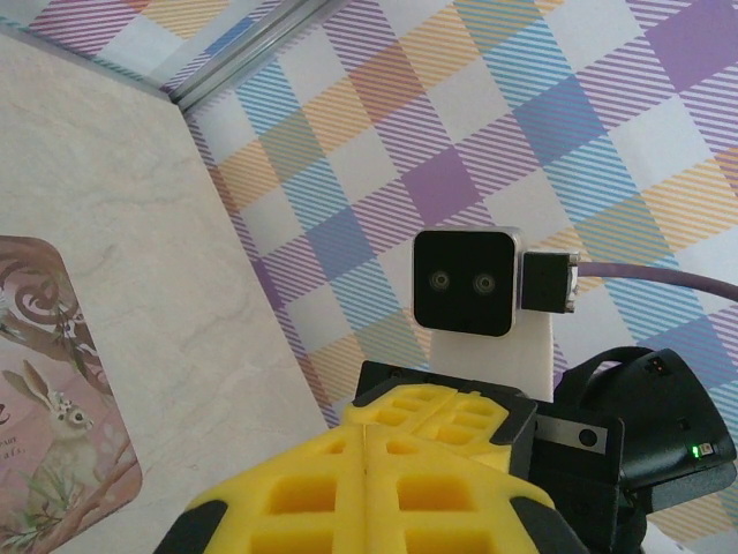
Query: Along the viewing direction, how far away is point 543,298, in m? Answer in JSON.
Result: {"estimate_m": 0.168}
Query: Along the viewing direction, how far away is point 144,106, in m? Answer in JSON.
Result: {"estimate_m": 0.620}
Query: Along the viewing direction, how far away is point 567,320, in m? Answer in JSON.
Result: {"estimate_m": 0.612}
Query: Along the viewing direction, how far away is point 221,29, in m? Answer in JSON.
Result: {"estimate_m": 0.663}
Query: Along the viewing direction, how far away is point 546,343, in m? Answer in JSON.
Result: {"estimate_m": 0.171}
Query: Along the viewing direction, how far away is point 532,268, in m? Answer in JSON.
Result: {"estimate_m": 0.169}
